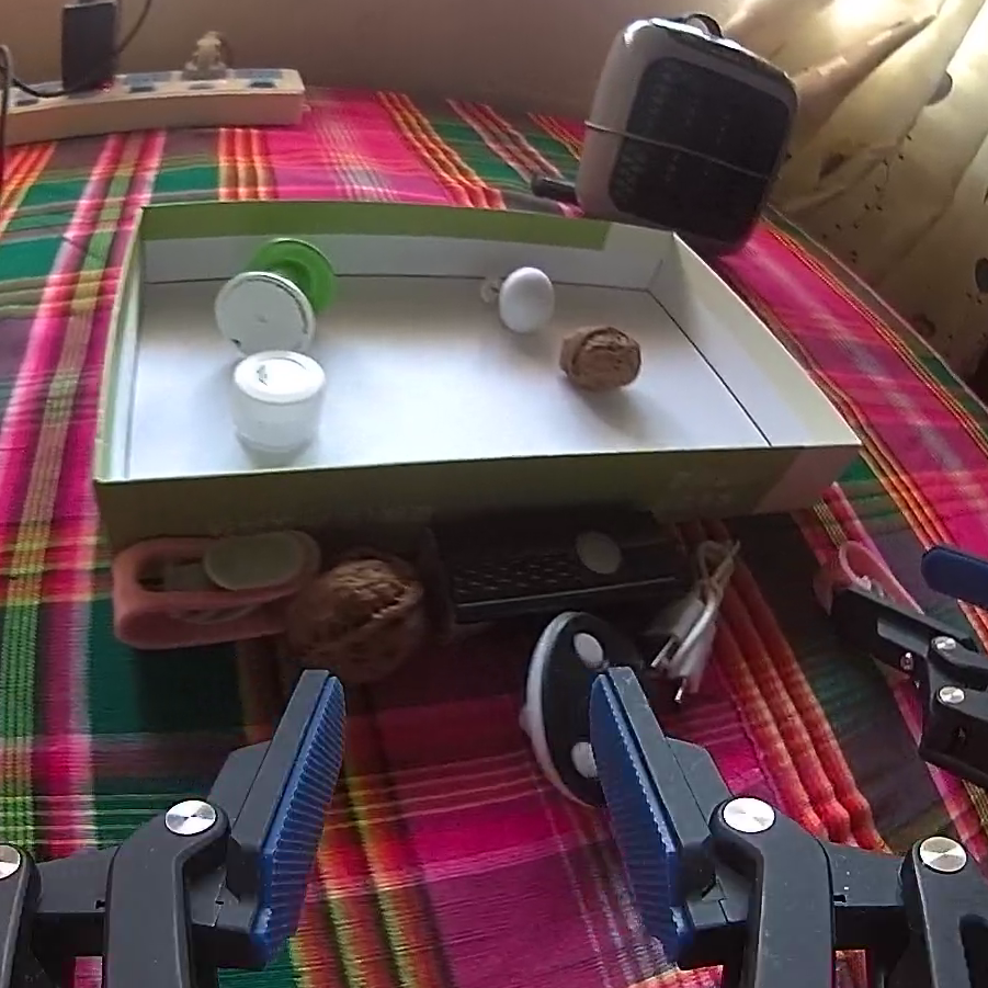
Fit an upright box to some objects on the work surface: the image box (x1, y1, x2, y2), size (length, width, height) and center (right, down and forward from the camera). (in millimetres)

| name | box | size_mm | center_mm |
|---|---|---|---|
| pink plastic object | [112, 536, 320, 650] | [47, 18, 21] | [-64, 24, 143] |

